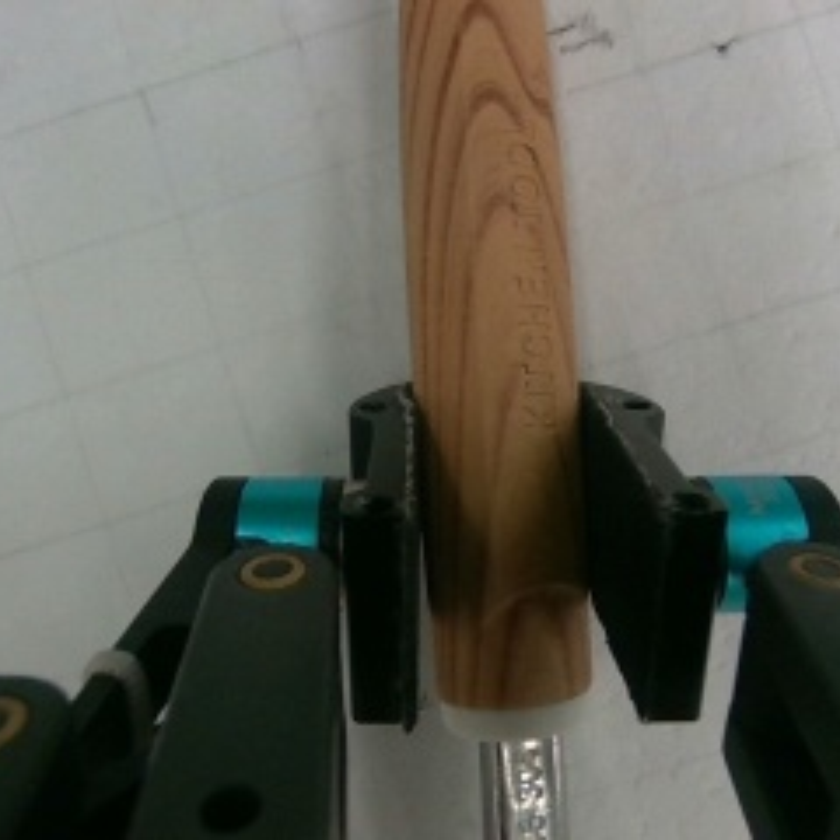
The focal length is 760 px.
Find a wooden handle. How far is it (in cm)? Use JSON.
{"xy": [491, 330], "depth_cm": 8.5}
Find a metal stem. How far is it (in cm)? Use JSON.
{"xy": [526, 789], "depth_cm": 8.4}
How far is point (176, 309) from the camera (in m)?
0.110
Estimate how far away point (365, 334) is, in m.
0.110
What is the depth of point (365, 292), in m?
0.110
